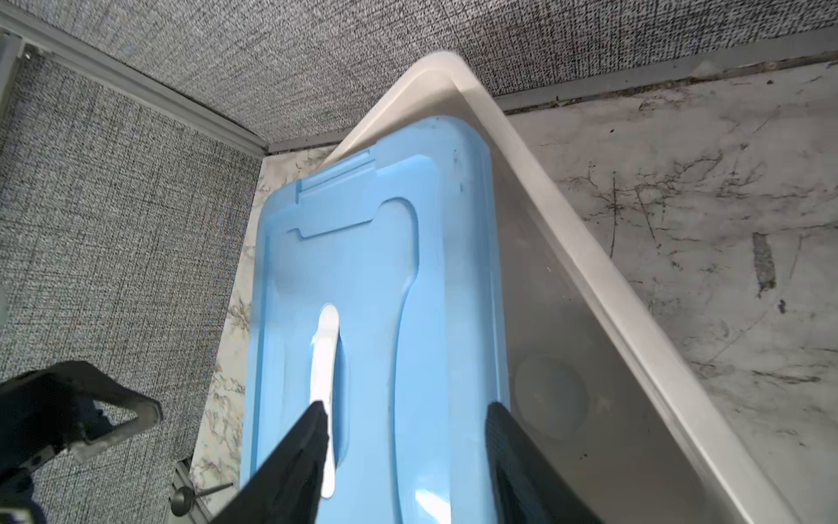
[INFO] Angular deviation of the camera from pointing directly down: 34°
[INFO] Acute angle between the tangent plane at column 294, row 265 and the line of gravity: 87°
